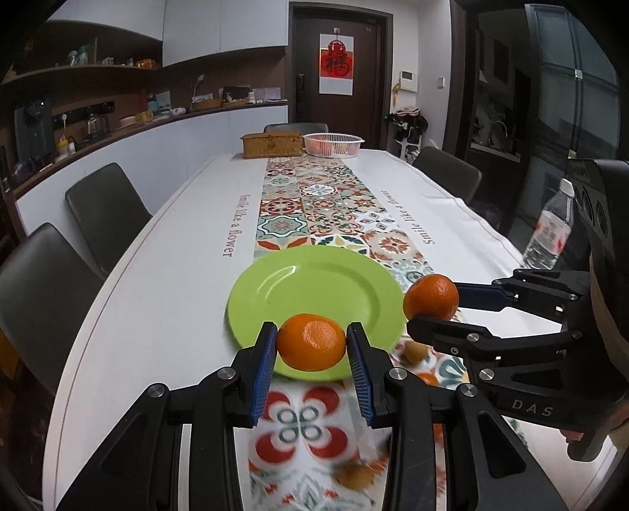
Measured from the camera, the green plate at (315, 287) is 32.8 cm away.
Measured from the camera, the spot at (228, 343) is 26.2 cm away.
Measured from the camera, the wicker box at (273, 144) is 90.7 cm away.
